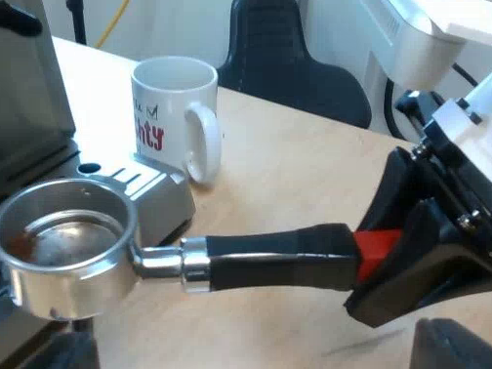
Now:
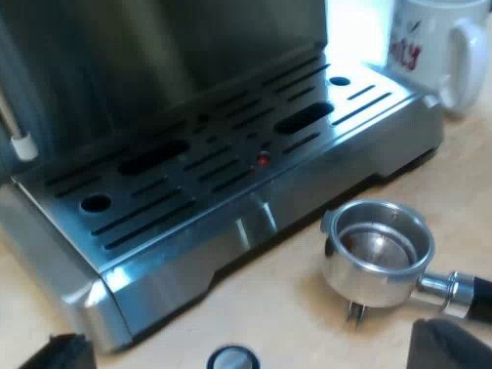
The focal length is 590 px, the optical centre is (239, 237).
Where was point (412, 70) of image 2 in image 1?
[159, 151]
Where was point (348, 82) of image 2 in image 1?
[99, 167]
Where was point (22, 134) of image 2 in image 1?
out of view
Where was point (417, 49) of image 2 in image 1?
[160, 131]
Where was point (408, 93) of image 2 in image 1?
[157, 172]
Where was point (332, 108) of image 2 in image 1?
hidden
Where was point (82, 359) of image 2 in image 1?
on the gripper
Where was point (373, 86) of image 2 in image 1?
[123, 169]
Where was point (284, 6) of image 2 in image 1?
[20, 101]
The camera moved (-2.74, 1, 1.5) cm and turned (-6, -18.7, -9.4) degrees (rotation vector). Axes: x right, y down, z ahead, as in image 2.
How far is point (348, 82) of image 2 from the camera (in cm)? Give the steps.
Match in image 1: (99, 167)
Lens distortion: small
With the camera's turn undone = (99, 167) rotated by (6, 18.7, 9.4) degrees = (311, 99)
Shift in x = 311 − 348 = -37 px
Pixels from centre = 311 − 239 = 72 px
Depth = (focal length × move right − pixels from centre × move ahead) / shift = (590 × (-2.74) − 72 × 1.5) / (-37) = (-1616.6 − 108) / (-37) = -1724.6 / (-37) = 46.6 cm
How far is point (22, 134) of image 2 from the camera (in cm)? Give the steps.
Match in image 1: out of view, so can't triangulate
Estimated depth ≈ 36.6 cm
